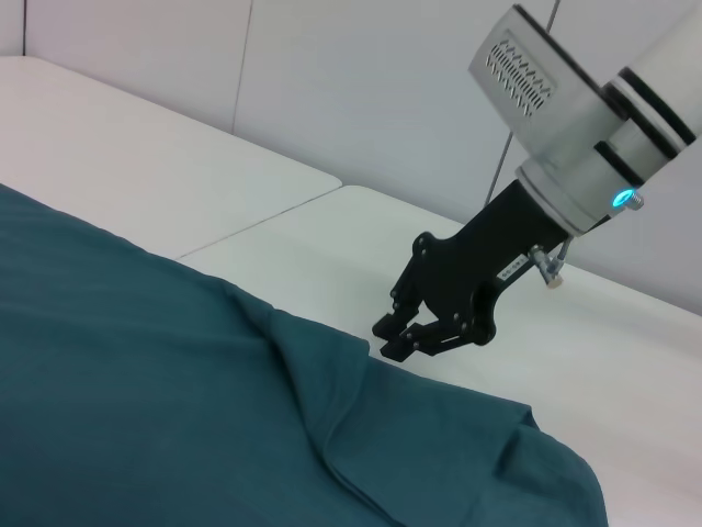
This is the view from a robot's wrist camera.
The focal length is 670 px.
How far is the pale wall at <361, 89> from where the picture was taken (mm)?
855 mm
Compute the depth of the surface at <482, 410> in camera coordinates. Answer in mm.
476 mm
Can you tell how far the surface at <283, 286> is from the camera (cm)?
58.6 cm
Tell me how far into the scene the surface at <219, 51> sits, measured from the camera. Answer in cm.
92.3 cm
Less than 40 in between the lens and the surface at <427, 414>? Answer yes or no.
yes
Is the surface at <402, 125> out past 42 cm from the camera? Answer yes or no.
yes
